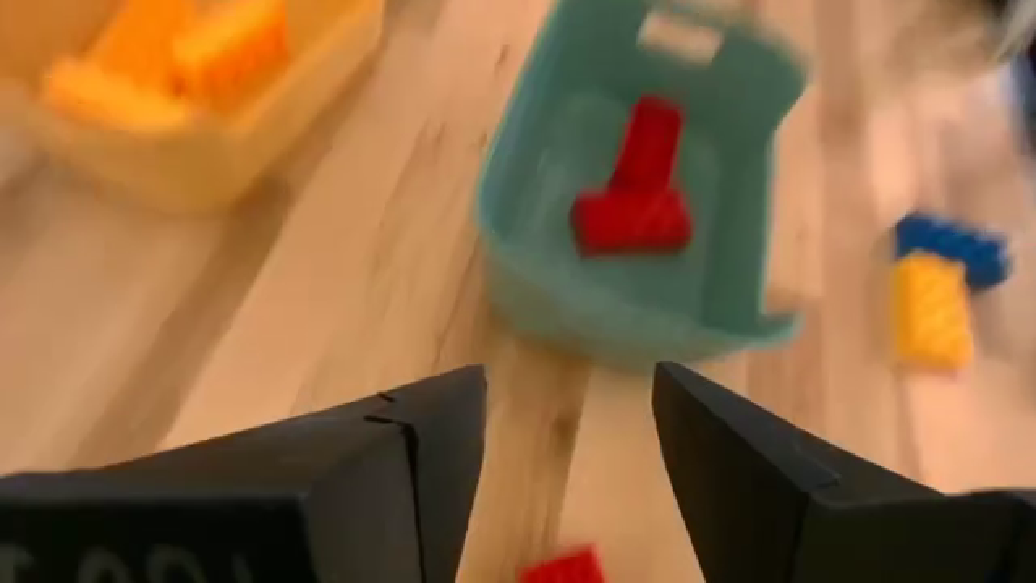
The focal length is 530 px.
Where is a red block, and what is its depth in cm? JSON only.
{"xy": [632, 224], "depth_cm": 29.1}
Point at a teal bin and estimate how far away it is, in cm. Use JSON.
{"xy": [696, 285], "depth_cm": 30.2}
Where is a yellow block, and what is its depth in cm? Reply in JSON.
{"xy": [929, 290], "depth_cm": 31.7}
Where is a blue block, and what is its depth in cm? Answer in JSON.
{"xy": [968, 245], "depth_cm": 34.0}
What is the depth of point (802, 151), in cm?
38.0
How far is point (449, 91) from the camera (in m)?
0.34
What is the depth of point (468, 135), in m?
0.33
